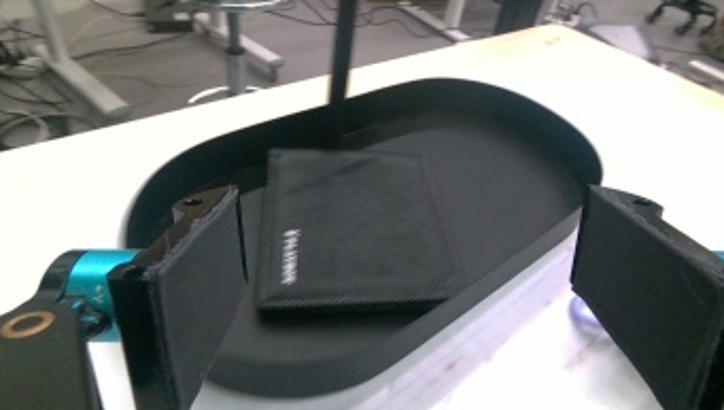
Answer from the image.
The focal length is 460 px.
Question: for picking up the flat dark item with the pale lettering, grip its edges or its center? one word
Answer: Edges

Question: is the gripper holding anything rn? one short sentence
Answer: No, the jaws are open and empty.

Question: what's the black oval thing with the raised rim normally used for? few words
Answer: Holding small items

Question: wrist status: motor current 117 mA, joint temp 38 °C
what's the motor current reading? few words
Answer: 117 mA

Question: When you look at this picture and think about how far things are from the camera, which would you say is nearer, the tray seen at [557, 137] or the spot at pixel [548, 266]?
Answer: the spot at pixel [548, 266]

